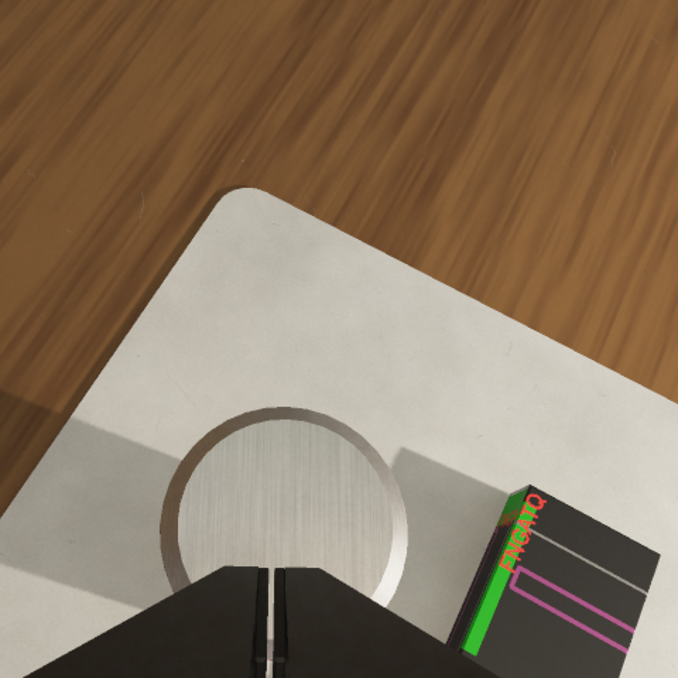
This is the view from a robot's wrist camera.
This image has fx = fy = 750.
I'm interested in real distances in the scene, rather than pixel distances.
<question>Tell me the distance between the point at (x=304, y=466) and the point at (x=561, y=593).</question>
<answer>15.1 centimetres</answer>
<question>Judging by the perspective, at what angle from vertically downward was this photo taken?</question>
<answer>22°</answer>
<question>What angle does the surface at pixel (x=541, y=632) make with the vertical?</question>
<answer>90°</answer>
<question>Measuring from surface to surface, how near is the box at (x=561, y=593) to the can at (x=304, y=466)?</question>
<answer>4.5 centimetres</answer>
